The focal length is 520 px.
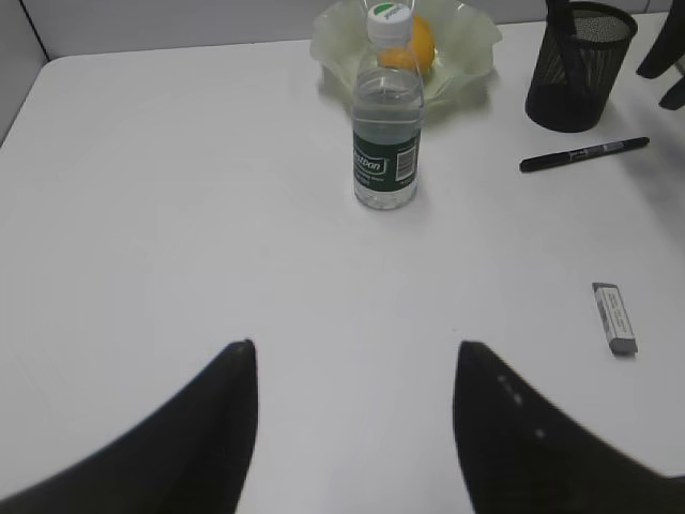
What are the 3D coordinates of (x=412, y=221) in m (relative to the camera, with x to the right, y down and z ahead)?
(0.062, -0.016, 0.468)

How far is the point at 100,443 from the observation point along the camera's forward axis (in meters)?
0.344

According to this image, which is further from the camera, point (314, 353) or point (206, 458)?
point (314, 353)

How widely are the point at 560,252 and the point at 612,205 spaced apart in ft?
0.264

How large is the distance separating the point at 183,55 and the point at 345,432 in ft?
1.688

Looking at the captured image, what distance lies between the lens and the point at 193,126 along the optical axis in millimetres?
565

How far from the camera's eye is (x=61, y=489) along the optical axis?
0.214 ft

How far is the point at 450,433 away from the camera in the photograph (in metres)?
0.343

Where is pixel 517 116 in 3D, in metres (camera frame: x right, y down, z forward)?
(0.187, -0.131, 0.566)

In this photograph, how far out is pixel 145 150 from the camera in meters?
0.540

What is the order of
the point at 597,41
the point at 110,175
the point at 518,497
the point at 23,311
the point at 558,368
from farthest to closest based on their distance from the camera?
the point at 110,175, the point at 597,41, the point at 23,311, the point at 558,368, the point at 518,497

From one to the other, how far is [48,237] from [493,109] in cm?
45.7

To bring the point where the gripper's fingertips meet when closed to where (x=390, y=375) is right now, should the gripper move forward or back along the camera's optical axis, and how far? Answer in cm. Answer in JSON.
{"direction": "forward", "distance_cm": 25.1}

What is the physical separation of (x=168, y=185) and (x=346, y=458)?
1.002 ft

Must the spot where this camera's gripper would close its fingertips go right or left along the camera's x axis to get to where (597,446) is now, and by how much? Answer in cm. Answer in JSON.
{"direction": "right", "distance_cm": 3.4}

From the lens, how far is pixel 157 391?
0.367 m

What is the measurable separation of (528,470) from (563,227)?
0.420 m

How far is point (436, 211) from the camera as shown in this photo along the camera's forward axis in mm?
475

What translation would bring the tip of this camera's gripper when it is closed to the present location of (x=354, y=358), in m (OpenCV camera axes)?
(0.006, 0.051, 0.260)

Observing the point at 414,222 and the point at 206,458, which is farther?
the point at 414,222

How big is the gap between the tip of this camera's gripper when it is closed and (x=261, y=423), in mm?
252

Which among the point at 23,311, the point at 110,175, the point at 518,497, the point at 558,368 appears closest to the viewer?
the point at 518,497

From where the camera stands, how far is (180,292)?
422 mm

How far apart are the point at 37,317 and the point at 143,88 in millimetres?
311

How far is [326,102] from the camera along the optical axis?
0.589m

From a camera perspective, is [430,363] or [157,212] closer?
[430,363]

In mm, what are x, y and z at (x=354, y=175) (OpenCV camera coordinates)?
(11, -57, 469)
